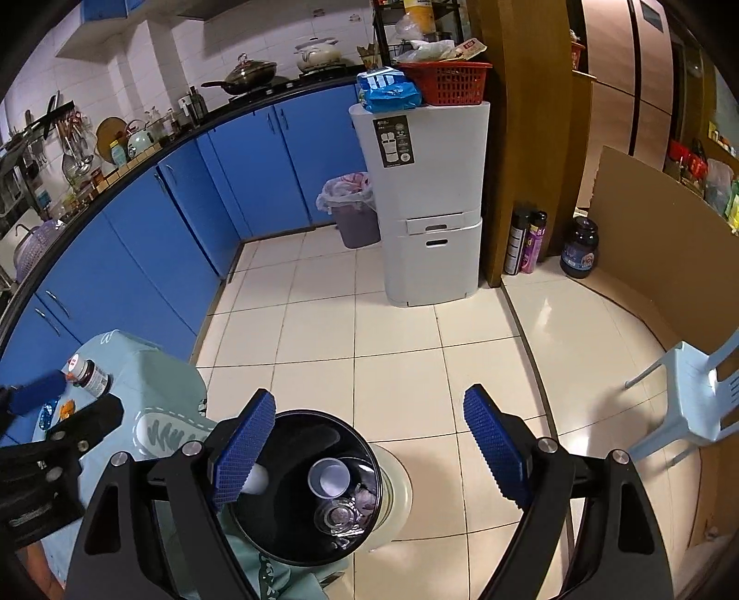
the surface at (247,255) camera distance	150.6 cm
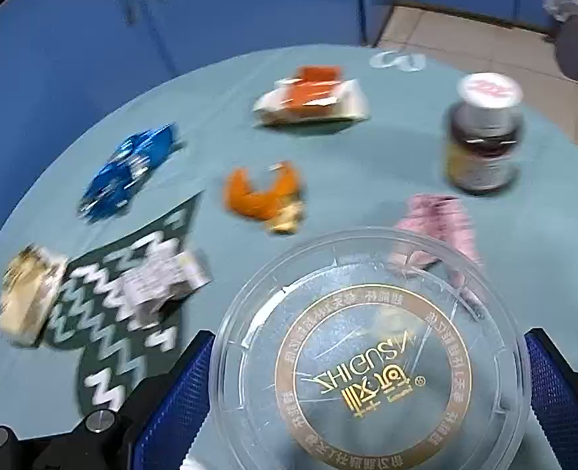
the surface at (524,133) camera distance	24.8 cm
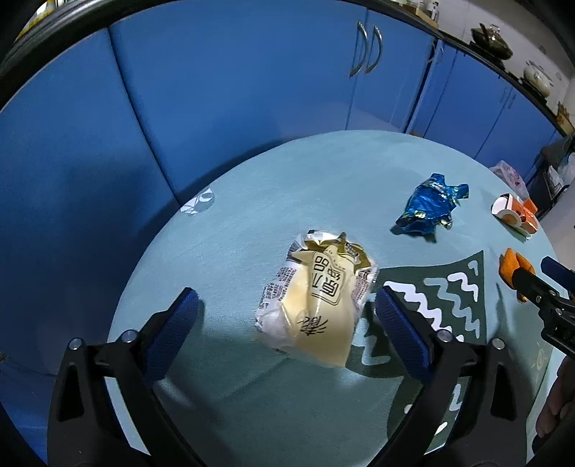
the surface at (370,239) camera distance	14.9 cm
